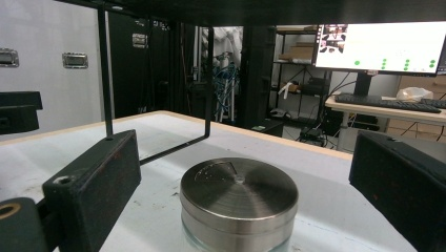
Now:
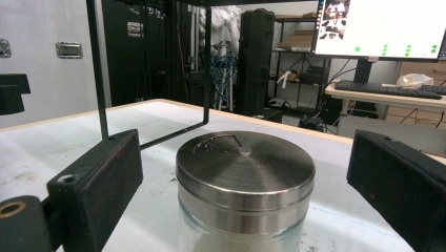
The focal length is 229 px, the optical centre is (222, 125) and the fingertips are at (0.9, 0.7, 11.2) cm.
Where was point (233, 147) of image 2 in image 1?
[229, 174]
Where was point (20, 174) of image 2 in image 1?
[30, 187]
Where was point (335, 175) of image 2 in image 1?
[330, 191]
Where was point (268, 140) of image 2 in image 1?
[261, 167]
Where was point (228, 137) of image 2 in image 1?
[226, 164]
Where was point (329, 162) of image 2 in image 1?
[326, 178]
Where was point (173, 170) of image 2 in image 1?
[175, 185]
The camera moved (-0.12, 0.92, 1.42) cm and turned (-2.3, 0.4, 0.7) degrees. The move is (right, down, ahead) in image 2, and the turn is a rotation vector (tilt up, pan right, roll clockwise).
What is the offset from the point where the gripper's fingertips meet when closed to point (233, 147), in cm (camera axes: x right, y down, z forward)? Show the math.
Same point in image 1: (229, 174)
Lens distortion: small
With the camera's turn undone = (229, 174) rotated by (2.3, -0.4, -0.7) degrees = (228, 164)
Disparity in y = 164 − 147 = 17 px
Pixels from centre = 164 − 125 = 39 px
Depth = (focal length × move down − pixels from centre × move ahead) ÷ disparity = (229 × 0.92 − 39 × 1.42) ÷ 17 = (210.68 − 55.38) ÷ 17 = 155.3 ÷ 17 = 9.1 cm
Right of the camera = (x − centre x) × depth ÷ focal length = (233 − 222) × 9.1 ÷ 229 = 0.4 cm
Down from the camera = (y − centre y) × depth ÷ focal length = (147 − 125) × 9.1 ÷ 229 = 0.9 cm
Offset = (right, down, depth) − fingertips = (0.4, 0.9, 9.1) − (0.9, 0.7, 11.2) = (-0.5, 0.2, -2.1) cm
Would the fingertips close on that exact spot? yes
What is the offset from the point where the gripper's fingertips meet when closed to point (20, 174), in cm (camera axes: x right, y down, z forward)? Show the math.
Same point in image 1: (30, 187)
Lens distortion: small
With the camera's turn undone = (30, 187) rotated by (2.3, -0.4, -0.7) degrees = (30, 180)
Disparity in x = 30 − 20 = 10 px
Pixels from centre = 30 − 222 = -192 px
Depth = (focal length × move right − pixels from centre × move ahead) ÷ disparity = (229 × (-0.12) − (-192) × 1.42) ÷ 10 = (-27.48 − (-272.64)) ÷ 10 = 245.16 ÷ 10 = 24.5 cm
Right of the camera ≈ -21.9 cm
Down from the camera ≈ 5.4 cm
Offset = (right, down, depth) − fingertips = (-21.9, 5.4, 24.5) − (0.9, 0.7, 11.2) = (-22.8, 4.7, 13.3) cm
Would the fingertips close on that exact spot? no
